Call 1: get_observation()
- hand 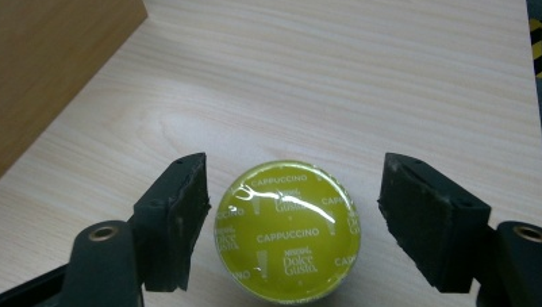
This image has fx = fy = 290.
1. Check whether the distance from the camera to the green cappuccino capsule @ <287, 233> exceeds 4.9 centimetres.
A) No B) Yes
B)
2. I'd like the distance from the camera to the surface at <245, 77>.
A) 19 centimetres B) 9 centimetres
A)
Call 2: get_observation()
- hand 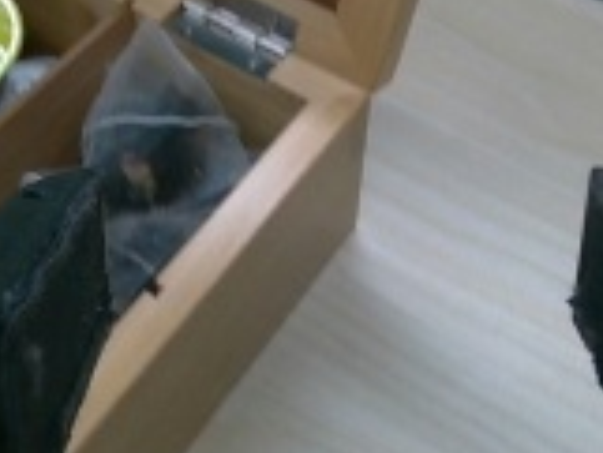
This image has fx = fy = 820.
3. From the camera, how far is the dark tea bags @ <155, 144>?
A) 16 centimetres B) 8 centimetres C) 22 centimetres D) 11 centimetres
C)
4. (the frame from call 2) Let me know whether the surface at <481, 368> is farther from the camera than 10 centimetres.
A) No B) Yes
B)
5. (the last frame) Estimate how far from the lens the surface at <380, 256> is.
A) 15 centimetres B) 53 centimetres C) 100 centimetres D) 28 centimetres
D)
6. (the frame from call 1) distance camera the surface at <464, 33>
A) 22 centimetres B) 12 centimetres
A)
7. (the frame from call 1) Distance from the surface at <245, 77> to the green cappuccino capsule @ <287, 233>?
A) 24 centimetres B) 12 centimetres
B)
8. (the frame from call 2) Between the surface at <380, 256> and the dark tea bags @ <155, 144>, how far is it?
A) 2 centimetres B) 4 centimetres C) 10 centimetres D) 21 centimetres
C)
